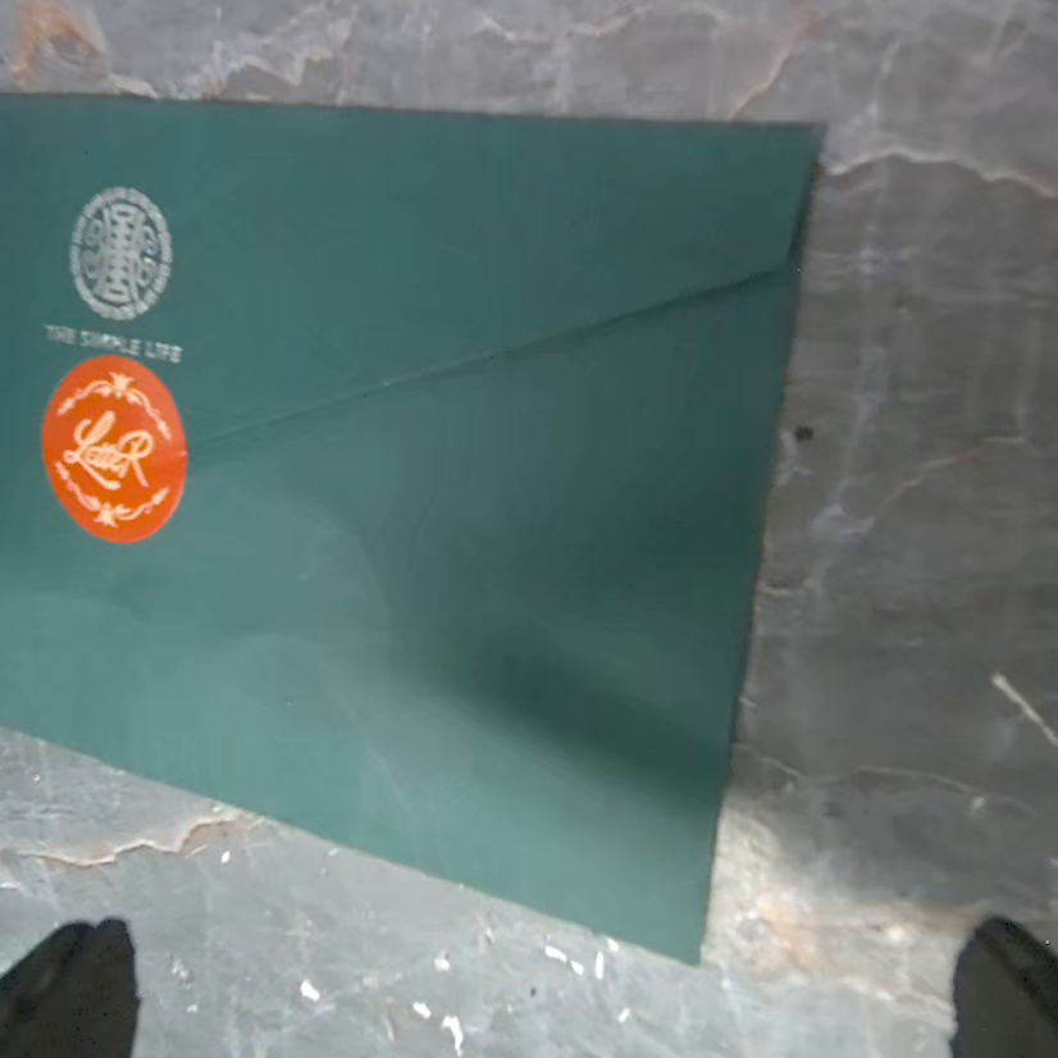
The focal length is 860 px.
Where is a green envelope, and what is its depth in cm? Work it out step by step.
Pixel: (448, 332)
Endpoints: (164, 781), (259, 106)
Apparent size = sqrt((259 - 164)**2 + (781 - 106)**2) = 682 px
Actual size ~ 11.0 cm
Distance = focal length * actual size / apparent size = 860 * 11.0 / 682 = 13.9 cm
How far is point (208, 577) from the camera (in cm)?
14.9
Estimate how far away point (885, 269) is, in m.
0.111
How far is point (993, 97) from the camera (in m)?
0.105
